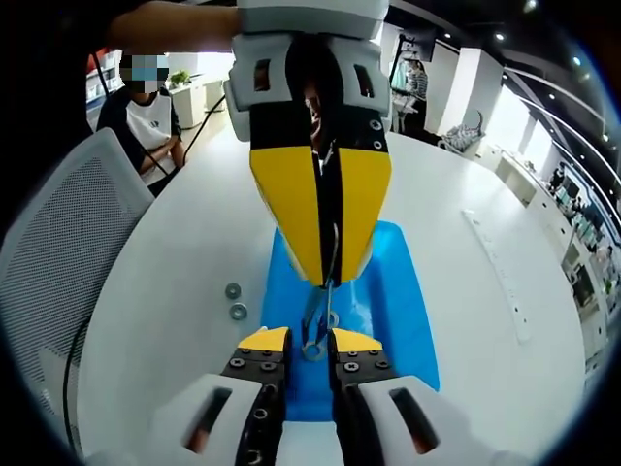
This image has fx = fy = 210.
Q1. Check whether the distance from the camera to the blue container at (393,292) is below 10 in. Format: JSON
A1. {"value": true}

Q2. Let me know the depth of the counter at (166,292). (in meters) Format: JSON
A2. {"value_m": 0.165}

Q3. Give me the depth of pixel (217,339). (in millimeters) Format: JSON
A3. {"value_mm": 148}

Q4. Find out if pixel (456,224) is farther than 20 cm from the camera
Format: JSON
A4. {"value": true}

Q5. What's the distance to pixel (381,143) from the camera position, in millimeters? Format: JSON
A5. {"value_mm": 69}

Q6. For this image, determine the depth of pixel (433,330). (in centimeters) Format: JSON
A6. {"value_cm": 17.3}

